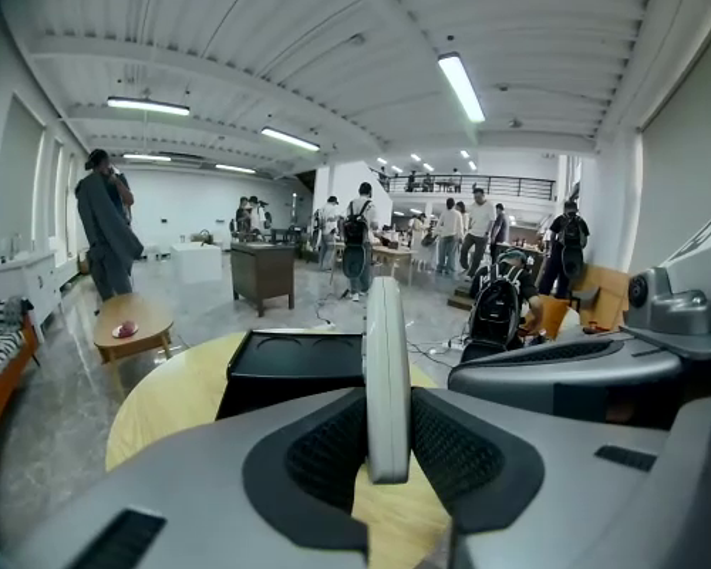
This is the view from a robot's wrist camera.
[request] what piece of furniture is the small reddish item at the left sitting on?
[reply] It's on the small wooden table.
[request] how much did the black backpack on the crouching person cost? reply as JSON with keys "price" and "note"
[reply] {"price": null, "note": "can't tell the price from a photo"}
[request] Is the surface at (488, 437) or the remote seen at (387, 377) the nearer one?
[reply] surface at (488, 437)
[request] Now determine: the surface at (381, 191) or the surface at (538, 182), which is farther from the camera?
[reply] surface at (381, 191)
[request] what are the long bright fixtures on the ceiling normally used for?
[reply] They're used to light the room.
